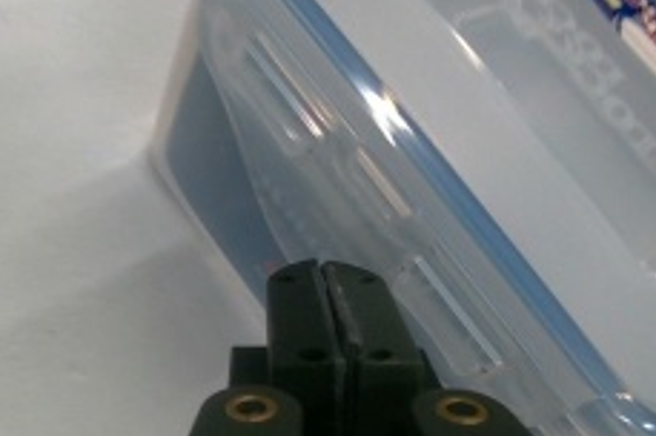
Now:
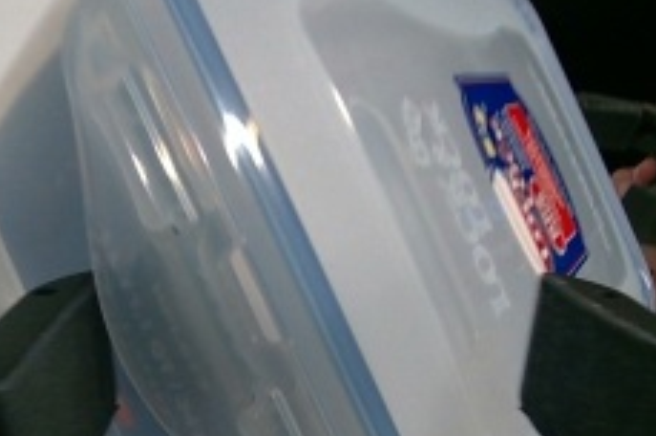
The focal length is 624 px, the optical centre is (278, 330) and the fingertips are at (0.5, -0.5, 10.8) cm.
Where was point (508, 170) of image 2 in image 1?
[641, 15]
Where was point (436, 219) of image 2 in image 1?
[555, 82]
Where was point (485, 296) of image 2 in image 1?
[624, 141]
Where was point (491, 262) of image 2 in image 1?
[627, 109]
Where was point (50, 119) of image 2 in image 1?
[205, 103]
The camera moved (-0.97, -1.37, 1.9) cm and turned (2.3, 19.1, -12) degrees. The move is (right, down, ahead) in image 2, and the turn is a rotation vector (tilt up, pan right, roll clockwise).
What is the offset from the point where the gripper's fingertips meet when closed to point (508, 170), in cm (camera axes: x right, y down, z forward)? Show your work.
In image 1: (641, 15)
Lens distortion: small
With the camera's turn undone = (641, 15) rotated by (-2.3, -19.1, 12) degrees = (443, 134)
Shift in x = 443 - 508 = -65 px
Pixels from centre = 443 - 278 = 165 px
Depth = (focal length · move right - pixels from centre · move ahead) / shift = (624 · (-0.97) - 165 · 1.9) / (-65) = (-605.28 - 313.5) / (-65) = -918.78 / (-65) = 14.1 cm
Right of the camera = (x - centre x) · depth / focal length = (508 - 278) · 14.1 / 624 = 5.2 cm
Down from the camera = (y - centre y) · depth / focal length = (170 - 330) · 14.1 / 624 = -3.6 cm
Offset = (right, down, depth) - fingertips = (5.2, -3.6, 14.1) - (0.5, -0.5, 10.8) = (4.7, -3.1, 3.3) cm
If I closed now, would that point be between the fingertips? no
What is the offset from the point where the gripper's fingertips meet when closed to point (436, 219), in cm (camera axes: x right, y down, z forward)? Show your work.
In image 1: (555, 82)
Lens distortion: small
With the camera's turn undone = (555, 82) rotated by (-2.3, -19.1, 12) degrees = (367, 168)
Shift in x = 367 - 436 = -69 px
Pixels from centre = 367 - 278 = 89 px
Depth = (focal length · move right - pixels from centre · move ahead) / shift = (624 · (-0.97) - 89 · 1.9) / (-69) = (-605.28 - 169.1) / (-69) = -774.38 / (-69) = 11.2 cm
Right of the camera = (x - centre x) · depth / focal length = (436 - 278) · 11.2 / 624 = 2.8 cm
Down from the camera = (y - centre y) · depth / focal length = (219 - 330) · 11.2 / 624 = -2.0 cm
Offset = (right, down, depth) - fingertips = (2.8, -2.0, 11.2) - (0.5, -0.5, 10.8) = (2.3, -1.5, 0.4) cm
If I closed now, would that point be between the fingertips? maybe
